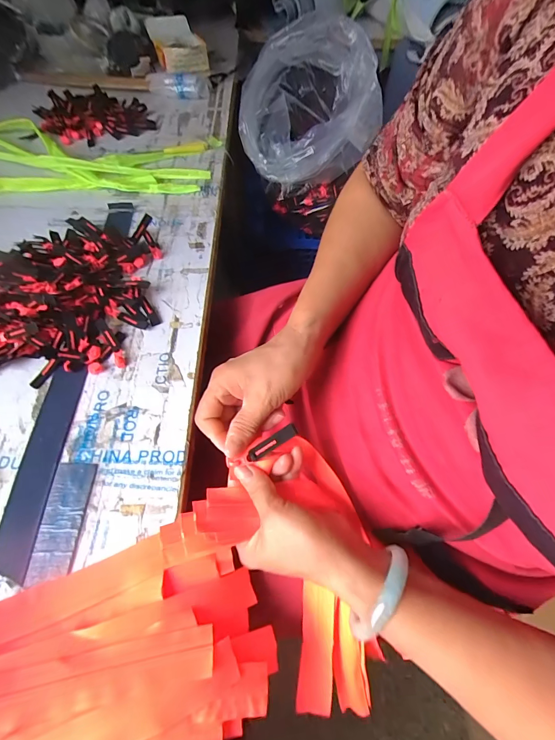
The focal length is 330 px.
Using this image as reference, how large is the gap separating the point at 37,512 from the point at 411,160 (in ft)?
1.505

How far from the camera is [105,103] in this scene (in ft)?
2.107

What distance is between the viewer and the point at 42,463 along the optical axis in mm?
336

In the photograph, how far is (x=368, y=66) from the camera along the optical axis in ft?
1.728

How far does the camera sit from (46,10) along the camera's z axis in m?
0.715

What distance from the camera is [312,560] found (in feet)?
0.768

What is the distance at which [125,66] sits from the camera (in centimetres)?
70.7

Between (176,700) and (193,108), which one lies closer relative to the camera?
(176,700)

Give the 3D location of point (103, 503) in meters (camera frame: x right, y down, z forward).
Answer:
(-0.170, 0.131, 0.319)

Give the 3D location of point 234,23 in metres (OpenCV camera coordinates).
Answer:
(-0.115, -0.926, 0.885)

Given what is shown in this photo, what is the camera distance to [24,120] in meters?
0.583

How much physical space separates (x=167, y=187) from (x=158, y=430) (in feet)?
1.359

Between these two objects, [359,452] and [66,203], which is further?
[66,203]

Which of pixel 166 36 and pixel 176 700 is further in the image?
pixel 166 36

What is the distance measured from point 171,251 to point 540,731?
574mm

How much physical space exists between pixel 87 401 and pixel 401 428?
1.093 feet

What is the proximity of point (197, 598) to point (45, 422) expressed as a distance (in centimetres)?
24.5

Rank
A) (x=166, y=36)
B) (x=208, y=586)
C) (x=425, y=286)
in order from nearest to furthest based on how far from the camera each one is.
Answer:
(x=425, y=286) < (x=208, y=586) < (x=166, y=36)

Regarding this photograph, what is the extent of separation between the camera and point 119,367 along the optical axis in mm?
390

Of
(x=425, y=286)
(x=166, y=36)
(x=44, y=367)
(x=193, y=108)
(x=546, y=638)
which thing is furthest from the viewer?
(x=166, y=36)

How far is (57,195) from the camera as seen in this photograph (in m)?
0.532

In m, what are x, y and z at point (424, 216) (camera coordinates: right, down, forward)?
(0.093, -0.097, 0.207)

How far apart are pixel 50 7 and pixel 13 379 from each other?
880 mm
